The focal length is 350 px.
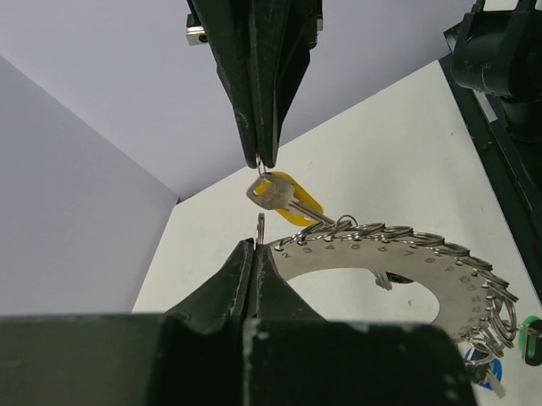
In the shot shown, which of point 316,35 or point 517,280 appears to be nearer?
point 316,35

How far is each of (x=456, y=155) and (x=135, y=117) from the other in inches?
26.79

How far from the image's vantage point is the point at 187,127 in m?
0.82

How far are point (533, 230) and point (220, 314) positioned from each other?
368mm

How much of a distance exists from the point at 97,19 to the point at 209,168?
396mm

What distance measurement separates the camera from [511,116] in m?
0.37

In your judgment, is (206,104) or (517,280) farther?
(206,104)

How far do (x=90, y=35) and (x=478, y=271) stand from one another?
0.78m

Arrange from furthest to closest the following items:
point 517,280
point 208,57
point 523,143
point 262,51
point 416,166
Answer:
point 208,57 → point 416,166 → point 523,143 → point 517,280 → point 262,51

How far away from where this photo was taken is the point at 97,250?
0.74 meters

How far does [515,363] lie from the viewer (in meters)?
0.28

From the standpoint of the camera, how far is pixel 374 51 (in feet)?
2.11

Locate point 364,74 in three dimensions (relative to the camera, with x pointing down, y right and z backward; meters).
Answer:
(-0.246, 0.178, -0.675)

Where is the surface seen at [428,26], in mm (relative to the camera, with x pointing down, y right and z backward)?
(-302, 269, -602)

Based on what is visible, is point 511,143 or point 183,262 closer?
point 511,143

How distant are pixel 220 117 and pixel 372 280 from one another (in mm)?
527

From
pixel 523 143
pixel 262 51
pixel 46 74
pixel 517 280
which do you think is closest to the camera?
pixel 262 51

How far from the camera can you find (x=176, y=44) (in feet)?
2.23

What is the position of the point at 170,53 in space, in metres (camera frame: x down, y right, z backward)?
(-0.295, -0.199, -0.694)

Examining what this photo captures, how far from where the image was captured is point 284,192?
182mm

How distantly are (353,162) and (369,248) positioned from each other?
1.365 ft

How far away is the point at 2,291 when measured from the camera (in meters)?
0.58

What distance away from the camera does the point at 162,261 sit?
788 millimetres
